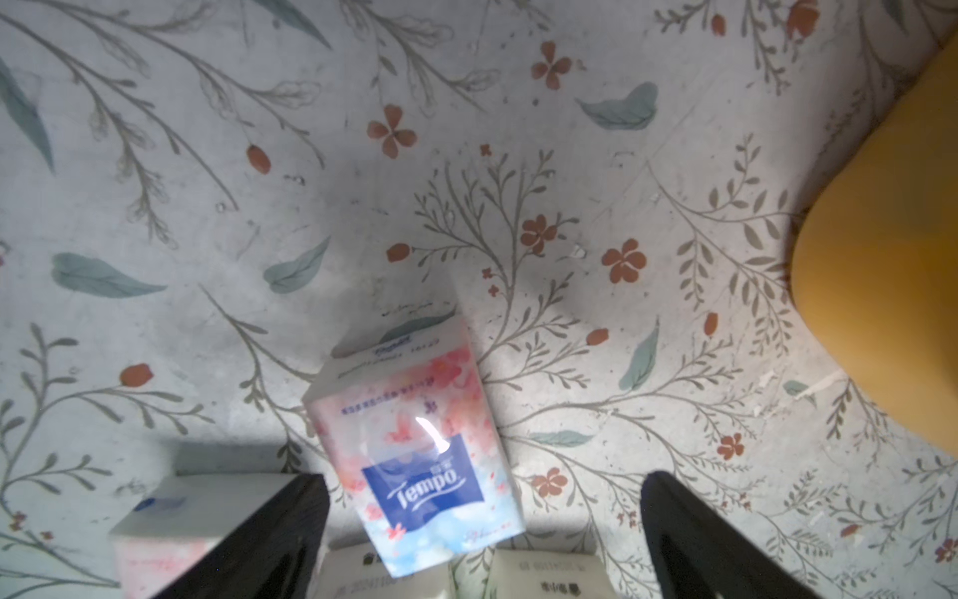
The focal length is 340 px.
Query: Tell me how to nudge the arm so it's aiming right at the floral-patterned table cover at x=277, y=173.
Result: 6.4 cm left and 7.3 cm up.
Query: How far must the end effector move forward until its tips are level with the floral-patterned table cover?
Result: About 5.0 cm.
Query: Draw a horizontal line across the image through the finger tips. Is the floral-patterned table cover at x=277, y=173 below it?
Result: No.
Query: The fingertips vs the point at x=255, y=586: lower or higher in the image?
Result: Higher.
